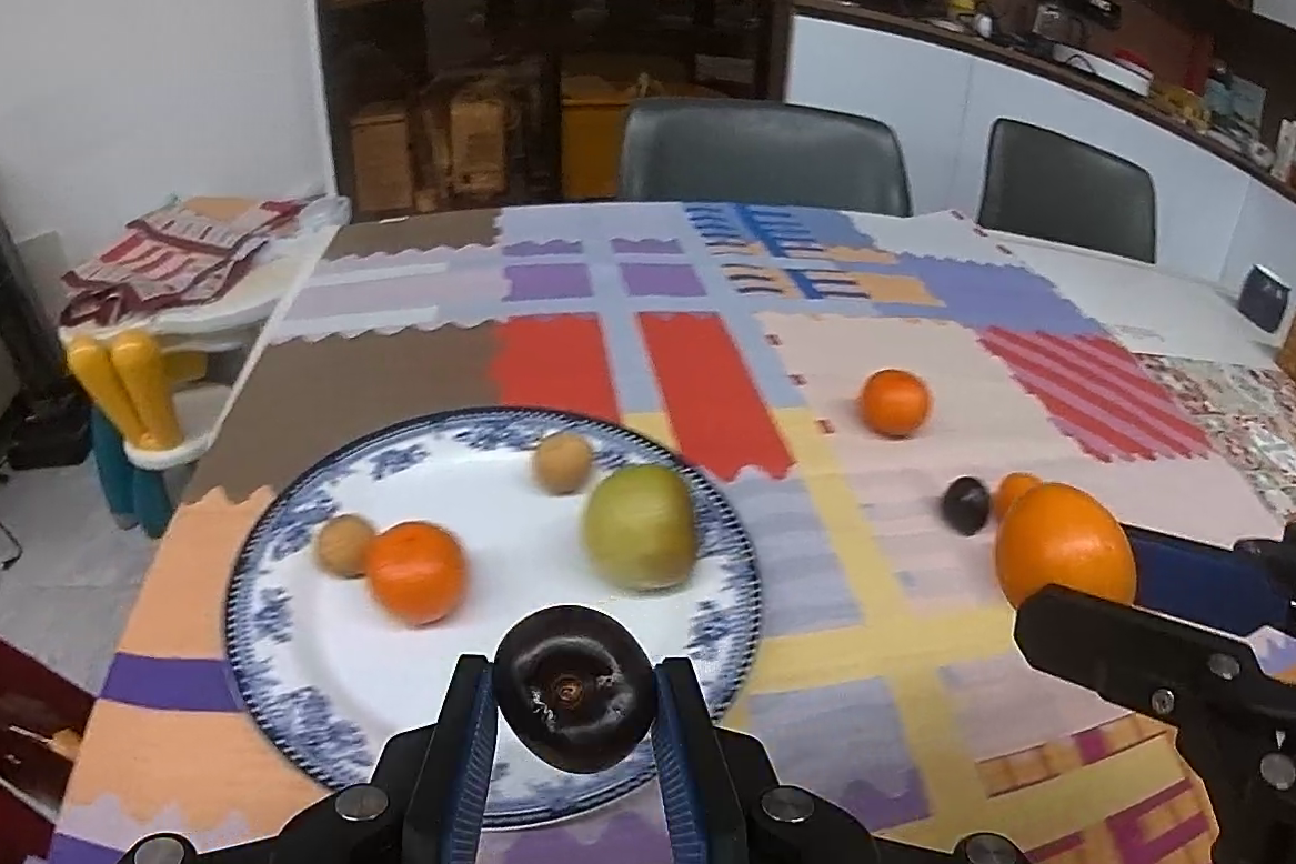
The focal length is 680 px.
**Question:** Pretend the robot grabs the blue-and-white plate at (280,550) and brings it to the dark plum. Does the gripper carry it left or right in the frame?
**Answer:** right

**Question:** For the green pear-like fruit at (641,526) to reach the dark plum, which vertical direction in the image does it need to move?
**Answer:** down

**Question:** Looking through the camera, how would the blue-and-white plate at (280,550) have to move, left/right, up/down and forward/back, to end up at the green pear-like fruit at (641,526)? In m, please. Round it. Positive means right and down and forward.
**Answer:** (+0.15, -0.01, -0.03)

